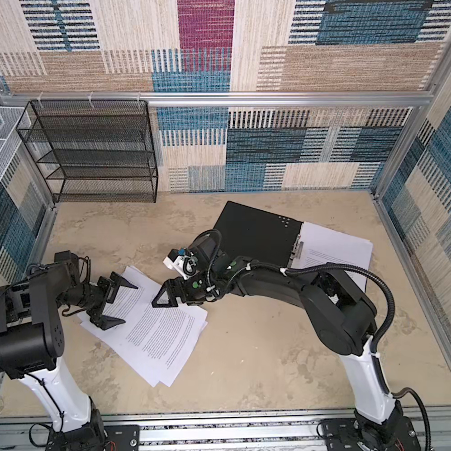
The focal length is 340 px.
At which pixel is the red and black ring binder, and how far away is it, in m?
(265, 237), 1.114 m
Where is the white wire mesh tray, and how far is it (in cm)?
(2, 132), 91.6 cm
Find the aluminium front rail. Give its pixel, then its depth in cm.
(2, 444), 76.6 cm
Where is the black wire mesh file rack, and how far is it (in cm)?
(88, 151), 112.9 cm
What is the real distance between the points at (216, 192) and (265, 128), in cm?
29.9
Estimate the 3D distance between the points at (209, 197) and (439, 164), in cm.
69.8
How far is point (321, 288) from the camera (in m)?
0.592
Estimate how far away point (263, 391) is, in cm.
82.0
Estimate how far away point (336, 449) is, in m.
0.738
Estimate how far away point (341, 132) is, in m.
1.096
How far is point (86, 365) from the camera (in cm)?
86.4
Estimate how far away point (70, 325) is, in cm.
91.3
